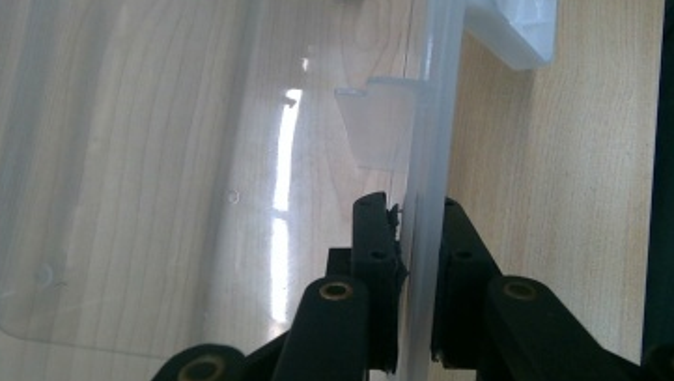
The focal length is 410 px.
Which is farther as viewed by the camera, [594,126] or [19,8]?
[19,8]

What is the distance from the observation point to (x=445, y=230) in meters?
0.086

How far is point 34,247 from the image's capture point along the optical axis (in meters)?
0.192

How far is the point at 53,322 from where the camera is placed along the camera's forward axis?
184 millimetres

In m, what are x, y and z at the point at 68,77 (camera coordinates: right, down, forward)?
(-0.127, -0.053, 0.201)

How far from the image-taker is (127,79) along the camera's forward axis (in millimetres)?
197

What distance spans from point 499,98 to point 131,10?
17.8 cm

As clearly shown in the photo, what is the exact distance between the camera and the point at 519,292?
7.1cm

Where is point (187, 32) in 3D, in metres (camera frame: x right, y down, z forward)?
(-0.070, -0.074, 0.197)

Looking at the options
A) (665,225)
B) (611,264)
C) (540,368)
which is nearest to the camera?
(540,368)

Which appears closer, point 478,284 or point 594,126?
point 478,284

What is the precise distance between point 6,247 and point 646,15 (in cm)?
30.8

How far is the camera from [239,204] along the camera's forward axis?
0.186 meters

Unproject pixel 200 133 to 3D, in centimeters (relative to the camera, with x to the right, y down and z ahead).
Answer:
(-6.2, -2.6, 19.1)

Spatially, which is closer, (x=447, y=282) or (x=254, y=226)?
(x=447, y=282)

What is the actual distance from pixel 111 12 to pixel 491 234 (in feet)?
0.676

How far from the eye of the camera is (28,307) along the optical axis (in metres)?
0.186

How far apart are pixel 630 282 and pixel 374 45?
153mm

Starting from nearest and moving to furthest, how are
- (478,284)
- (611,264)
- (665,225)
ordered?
1. (478,284)
2. (611,264)
3. (665,225)

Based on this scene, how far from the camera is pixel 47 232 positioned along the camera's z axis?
7.57 inches

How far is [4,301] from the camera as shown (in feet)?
0.614

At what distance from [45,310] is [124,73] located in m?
0.113

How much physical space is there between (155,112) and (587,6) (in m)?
0.203
